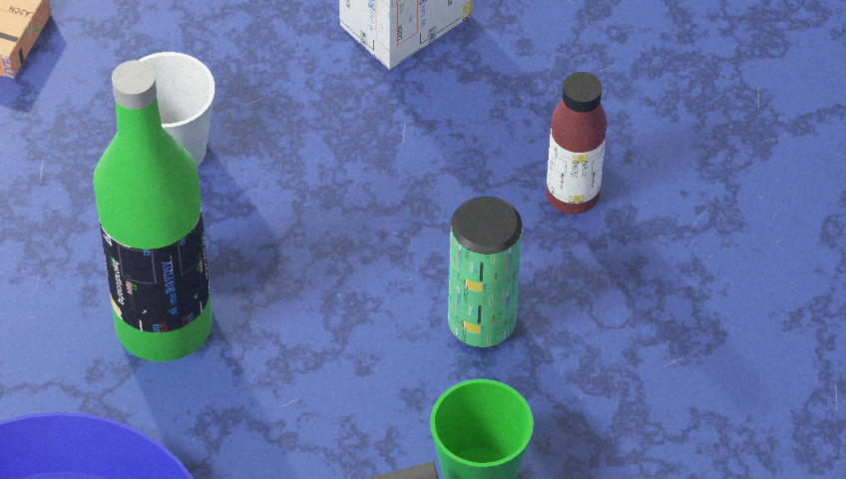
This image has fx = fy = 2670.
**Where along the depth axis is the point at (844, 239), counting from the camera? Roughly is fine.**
2.1 m.

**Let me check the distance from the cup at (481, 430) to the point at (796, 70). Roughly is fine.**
0.5 m.

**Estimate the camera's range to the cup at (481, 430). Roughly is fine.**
2.0 m.

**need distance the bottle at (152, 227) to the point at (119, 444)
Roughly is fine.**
0.2 m.

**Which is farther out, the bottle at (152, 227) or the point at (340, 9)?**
The point at (340, 9).

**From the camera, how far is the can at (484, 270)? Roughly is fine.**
2.0 m.

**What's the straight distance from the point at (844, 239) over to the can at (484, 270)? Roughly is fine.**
0.3 m.

